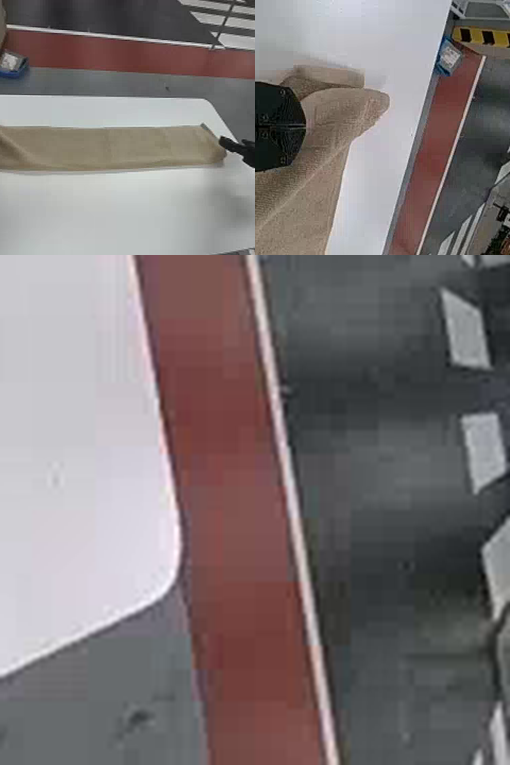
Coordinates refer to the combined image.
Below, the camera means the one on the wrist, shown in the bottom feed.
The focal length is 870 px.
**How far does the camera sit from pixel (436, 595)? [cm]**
496.3 centimetres

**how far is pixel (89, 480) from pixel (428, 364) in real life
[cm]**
542.9 centimetres

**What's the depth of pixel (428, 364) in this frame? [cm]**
562.3 centimetres

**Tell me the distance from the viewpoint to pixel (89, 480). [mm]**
392 millimetres

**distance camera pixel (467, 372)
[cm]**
714.0 centimetres

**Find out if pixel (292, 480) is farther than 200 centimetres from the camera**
yes

